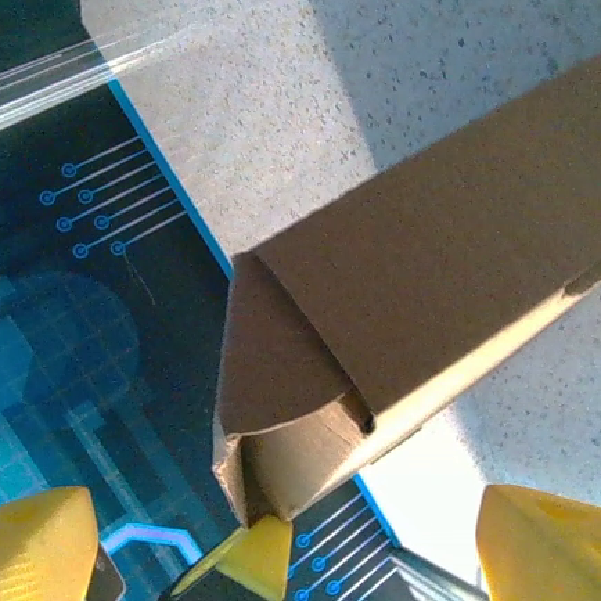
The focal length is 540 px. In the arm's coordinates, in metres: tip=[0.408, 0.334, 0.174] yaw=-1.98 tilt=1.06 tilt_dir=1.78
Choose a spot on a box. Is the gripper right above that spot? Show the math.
Box: at (369, 313)
Where the gripper would land: right of the image
Gap right in the image: about -0.017 m
Gap up in the image: about 0.017 m
Image right, in the arm's axes = (cos(yaw), sin(yaw)) = (cos(-1.98), sin(-1.98)) = (-0.398, -0.917)
Image up, in the arm's axes = (-sin(yaw), cos(yaw)) = (0.917, -0.398)
Move = gap right * image right + gap up * image up = -0.017 * (-0.398, -0.917) + 0.017 * (0.917, -0.398) = (0.022, 0.009) m
Target = tip + move = (0.408, 0.334) + (0.022, 0.009) = (0.430, 0.343) m
Distance to move = sqrt(0.022^2 + 0.009^2) = 0.024 m
Lined up (within 0.02 m)? 0.024 >= 0.02, so no
